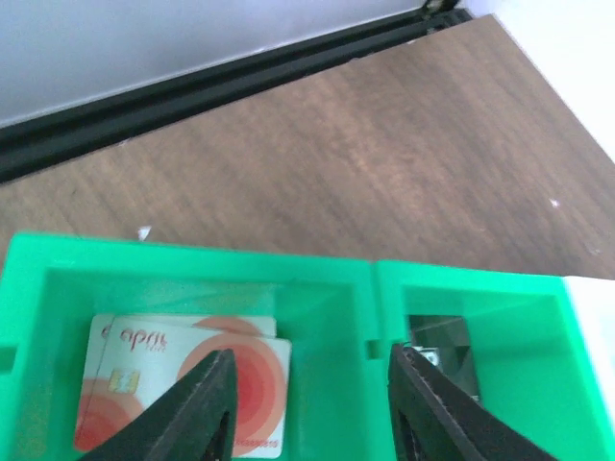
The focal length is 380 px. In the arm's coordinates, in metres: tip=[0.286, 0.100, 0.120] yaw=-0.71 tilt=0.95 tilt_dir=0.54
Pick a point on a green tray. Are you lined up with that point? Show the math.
Green tray: at (342, 309)
Spot straight below the gripper: (224, 390)
Error right in the picture: about 0.030 m
Error up in the picture: about 0.027 m
Picture right, in the arm's axes = (cos(yaw), sin(yaw)) = (cos(-0.71), sin(-0.71)) = (0.758, -0.652)
Picture up, in the arm's axes = (-sin(yaw), cos(yaw)) = (0.652, 0.758)
Move = error right * picture right + error up * picture up = 0.030 * (0.758, -0.652) + 0.027 * (0.652, 0.758) = (0.040, 0.001) m
Goal = tip + move = (0.286, 0.100) + (0.040, 0.001) = (0.326, 0.101) m
Length of the move = sqrt(0.040^2 + 0.001^2) = 0.040 m
Lined up (within 0.02 m)? 0.040 >= 0.02, so no
